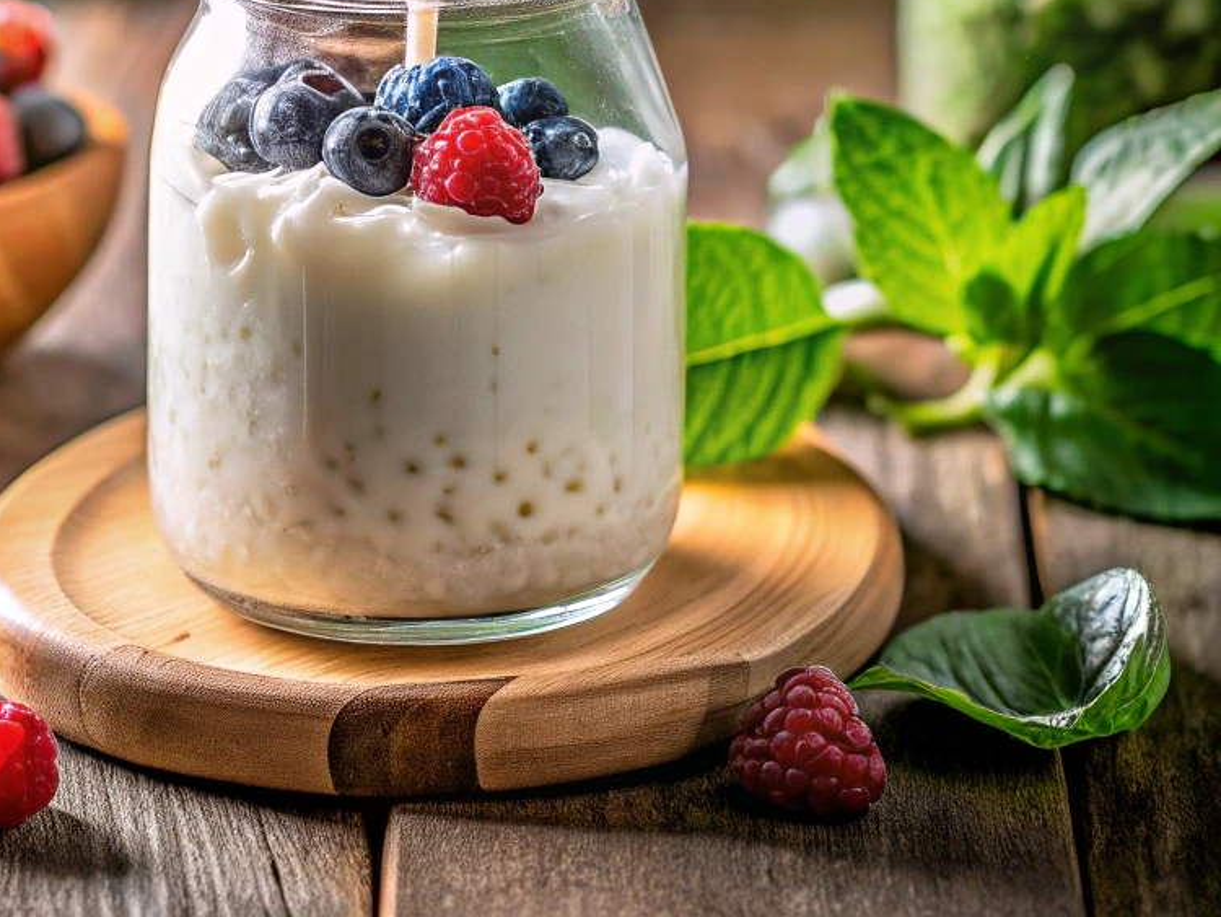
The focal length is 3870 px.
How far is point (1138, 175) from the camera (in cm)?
63.1
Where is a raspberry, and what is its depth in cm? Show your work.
Location: (808, 748)
Edge pixels: (756, 702), (873, 803)
Span in the image = sqrt((873 - 756)^2 + (803 - 702)^2) = 155 px
True span: about 2.2 cm
Distance = focal length * true span / span in the image = 3870 * 2.2 / 155 = 54.9 cm
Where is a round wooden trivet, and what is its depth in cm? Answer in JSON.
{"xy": [412, 707], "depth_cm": 55.0}
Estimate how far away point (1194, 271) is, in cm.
62.0
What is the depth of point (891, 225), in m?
0.63
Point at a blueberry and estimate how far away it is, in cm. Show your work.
Location: (435, 90)
Edge pixels: (376, 98), (492, 83)
Span in the image = sqrt((492 - 376)^2 + (98 - 83)^2) = 117 px
True span: about 1.7 cm
Distance = focal length * true span / span in the image = 3870 * 1.7 / 117 = 56.2 cm
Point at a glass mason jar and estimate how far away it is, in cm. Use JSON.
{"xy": [409, 307], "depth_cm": 55.4}
